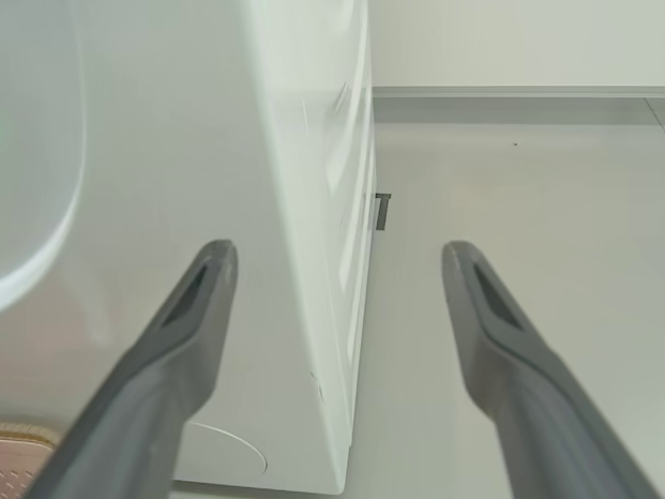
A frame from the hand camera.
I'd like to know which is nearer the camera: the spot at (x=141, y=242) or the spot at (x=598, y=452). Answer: spot at (x=598, y=452)
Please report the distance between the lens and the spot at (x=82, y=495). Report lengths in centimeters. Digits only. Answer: 6.0
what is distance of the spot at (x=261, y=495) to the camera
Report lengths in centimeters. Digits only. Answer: 45.7
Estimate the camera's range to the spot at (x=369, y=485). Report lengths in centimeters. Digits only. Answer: 46.0
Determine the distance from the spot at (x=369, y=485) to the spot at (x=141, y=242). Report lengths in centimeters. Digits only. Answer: 31.8
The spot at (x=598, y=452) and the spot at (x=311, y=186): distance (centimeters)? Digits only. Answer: 22.4
